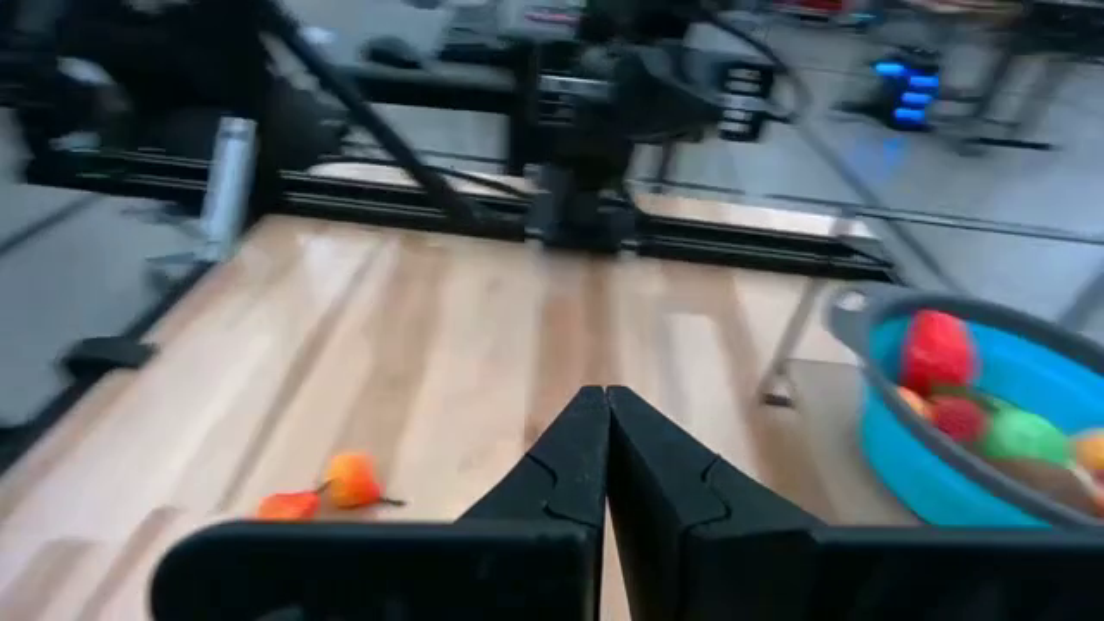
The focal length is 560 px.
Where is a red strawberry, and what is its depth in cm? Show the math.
Position in the image: (940, 359)
Edges: (938, 313), (938, 383)
Size in pixels = 383 - 313 = 70 px
Real size ≈ 4.9 cm
Distance from the camera = focal length * real size / size in pixels = 560 * 4.9 / 70 = 39.2 cm
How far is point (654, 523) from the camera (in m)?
0.070
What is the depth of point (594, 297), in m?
0.578
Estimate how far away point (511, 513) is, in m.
0.060
